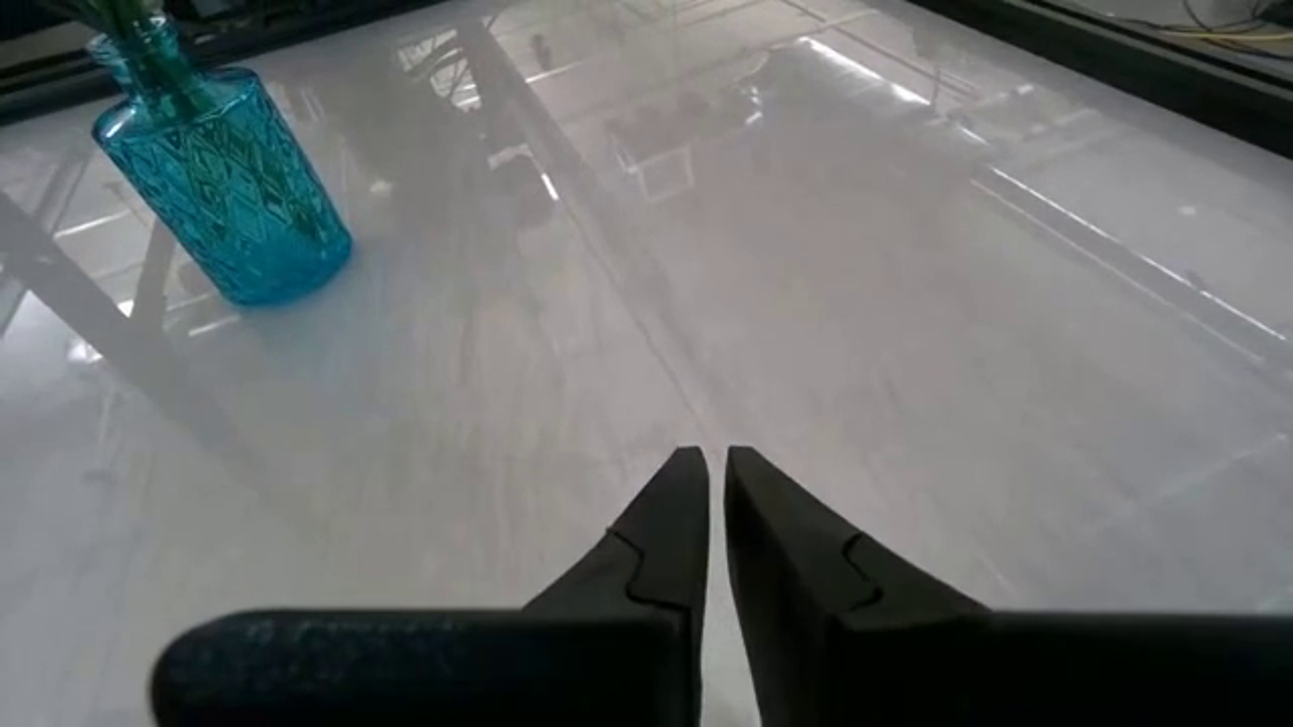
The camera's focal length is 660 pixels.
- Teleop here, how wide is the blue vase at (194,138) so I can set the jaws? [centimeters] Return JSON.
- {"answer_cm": 6.4}
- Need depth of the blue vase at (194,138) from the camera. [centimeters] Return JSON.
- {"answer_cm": 25.0}
